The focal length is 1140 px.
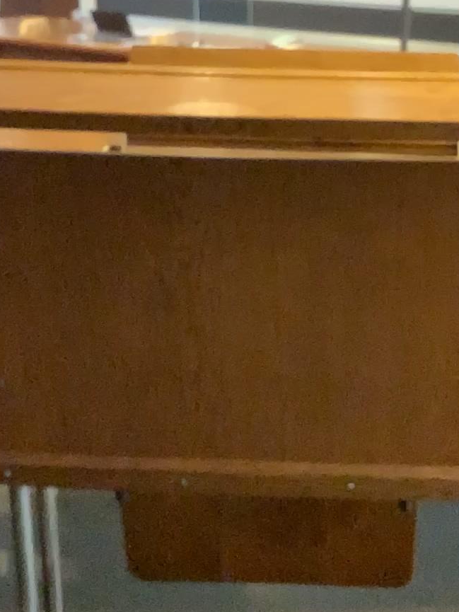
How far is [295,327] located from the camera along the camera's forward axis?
1.36m

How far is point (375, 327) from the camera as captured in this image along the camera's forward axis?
1.35 metres

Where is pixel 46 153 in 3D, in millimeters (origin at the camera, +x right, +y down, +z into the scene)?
(-212, -178, 1336)

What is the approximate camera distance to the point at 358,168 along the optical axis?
4.12 ft

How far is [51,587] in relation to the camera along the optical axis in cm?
190

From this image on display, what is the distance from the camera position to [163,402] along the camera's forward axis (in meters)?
1.43

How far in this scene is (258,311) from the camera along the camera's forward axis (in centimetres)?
136

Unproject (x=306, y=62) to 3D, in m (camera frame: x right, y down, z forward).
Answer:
(0.08, -0.26, 1.21)

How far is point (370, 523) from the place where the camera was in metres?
1.60

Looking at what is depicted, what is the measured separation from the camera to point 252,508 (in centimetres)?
161

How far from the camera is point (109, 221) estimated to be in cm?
133
